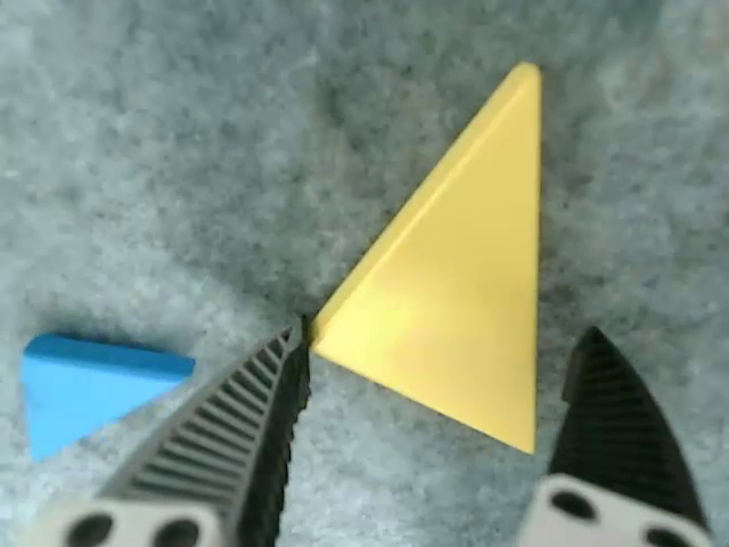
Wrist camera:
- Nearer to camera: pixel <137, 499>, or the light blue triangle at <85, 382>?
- pixel <137, 499>
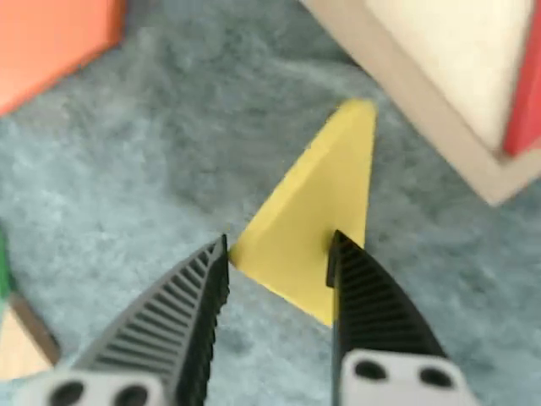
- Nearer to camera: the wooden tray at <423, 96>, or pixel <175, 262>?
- the wooden tray at <423, 96>
